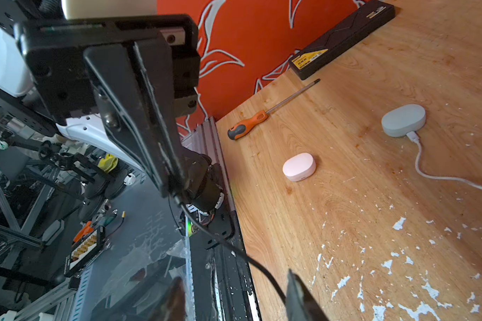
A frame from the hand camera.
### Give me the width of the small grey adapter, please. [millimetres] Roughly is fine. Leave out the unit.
43

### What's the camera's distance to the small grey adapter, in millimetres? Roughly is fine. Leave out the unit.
377

